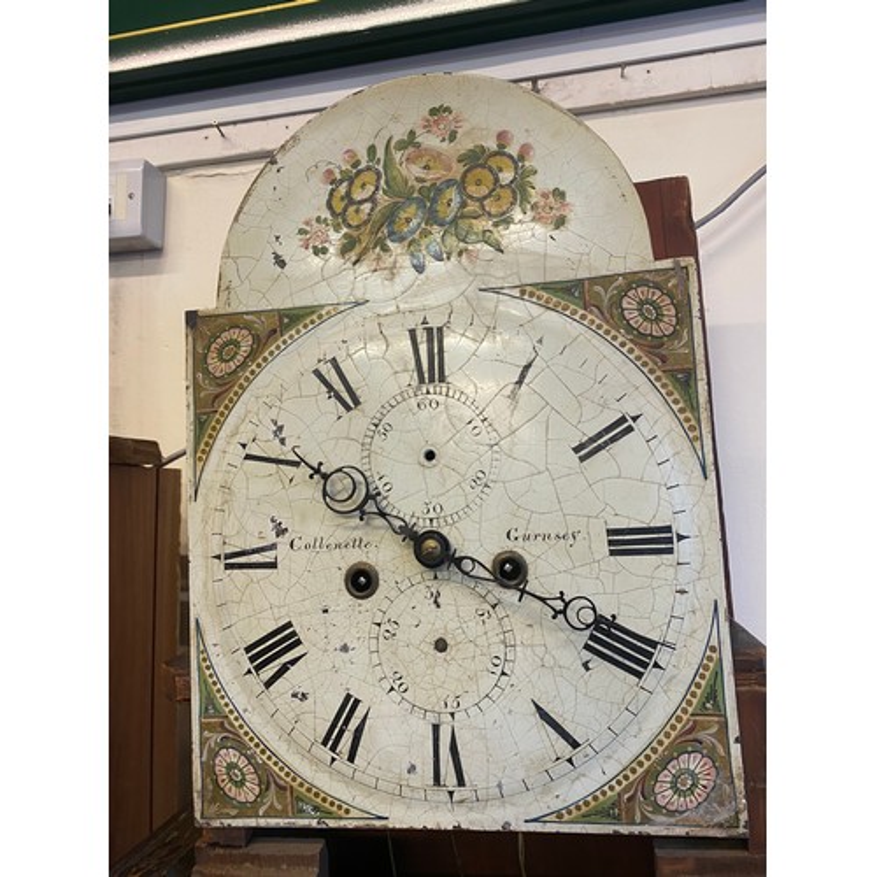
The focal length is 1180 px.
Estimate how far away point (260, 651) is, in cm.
73.4
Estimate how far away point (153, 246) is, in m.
1.025
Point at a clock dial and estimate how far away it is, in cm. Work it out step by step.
Location: (451, 632)
Edge pixels: (351, 311), (551, 800)
Size in pixels = √((551 - 351)² + (800 - 311)²) = 528 px
Physical size ≈ 32.0 cm
Depth = focal length · physical size / size in pixels = 1180 · 32.0 / 528 = 71.5 cm
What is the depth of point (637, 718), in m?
0.692
